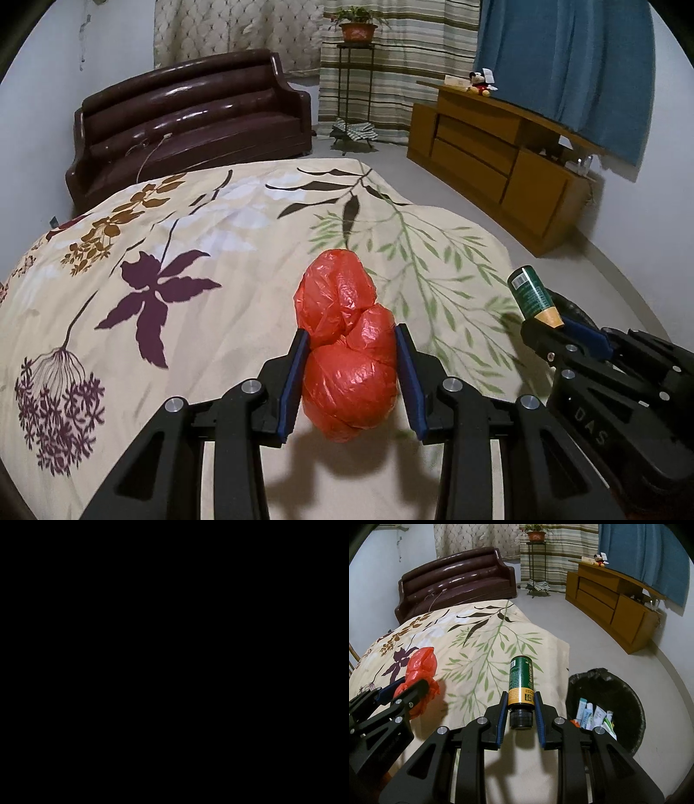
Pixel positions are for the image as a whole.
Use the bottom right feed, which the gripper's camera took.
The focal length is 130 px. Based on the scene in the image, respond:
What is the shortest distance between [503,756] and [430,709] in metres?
0.118

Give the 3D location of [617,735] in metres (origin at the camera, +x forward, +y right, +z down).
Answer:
(0.245, 0.253, 0.191)

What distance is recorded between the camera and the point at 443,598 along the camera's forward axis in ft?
4.631

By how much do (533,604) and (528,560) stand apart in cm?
97.3

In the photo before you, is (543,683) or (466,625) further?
(466,625)

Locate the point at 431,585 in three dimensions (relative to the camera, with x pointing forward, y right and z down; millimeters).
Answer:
(1534, -1471, -1279)

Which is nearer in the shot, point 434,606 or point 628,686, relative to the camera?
point 628,686

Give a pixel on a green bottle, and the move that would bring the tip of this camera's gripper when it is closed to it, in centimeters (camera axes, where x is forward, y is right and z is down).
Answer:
[521,681], offset (-1.5, -0.2, -2.1)

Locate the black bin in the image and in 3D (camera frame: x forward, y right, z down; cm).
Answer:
[618, 696], at (27.3, 25.5, 8.8)

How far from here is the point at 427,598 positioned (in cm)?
150.0

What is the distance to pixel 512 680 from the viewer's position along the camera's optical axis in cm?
11.9

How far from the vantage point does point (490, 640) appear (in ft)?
0.768

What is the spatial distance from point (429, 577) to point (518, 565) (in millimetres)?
1623

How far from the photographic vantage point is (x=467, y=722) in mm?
134

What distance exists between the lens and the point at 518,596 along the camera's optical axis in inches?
80.17

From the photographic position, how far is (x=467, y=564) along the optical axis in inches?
64.96

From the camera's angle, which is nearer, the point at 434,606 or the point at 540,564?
the point at 434,606

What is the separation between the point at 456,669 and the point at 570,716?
0.284 meters

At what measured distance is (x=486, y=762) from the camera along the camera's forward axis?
0.103 m
